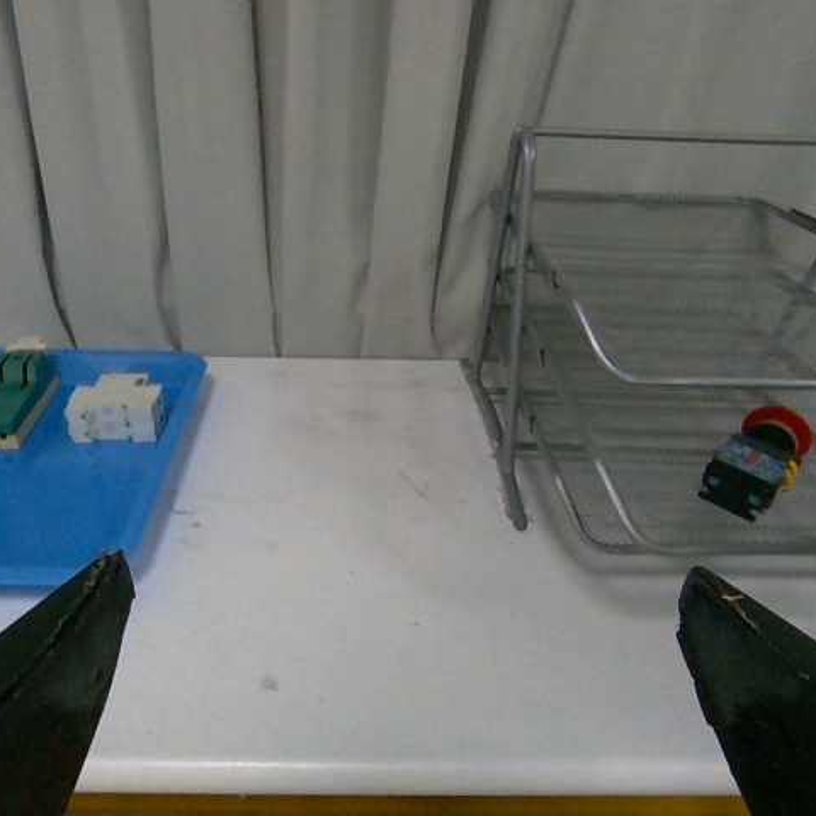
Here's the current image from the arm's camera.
Query: Looking at the gripper camera image, is the white terminal block near (114, 410) narrower than 10 centimeters?
Result: yep
Query: Which side of the image should the white terminal block near (114, 410) move toward to become horizontally centred?
Result: right
Query: To get the green-and-cream component to the horizontal middle of the wrist-camera image, which way does it need to be moved sideways?
Result: right
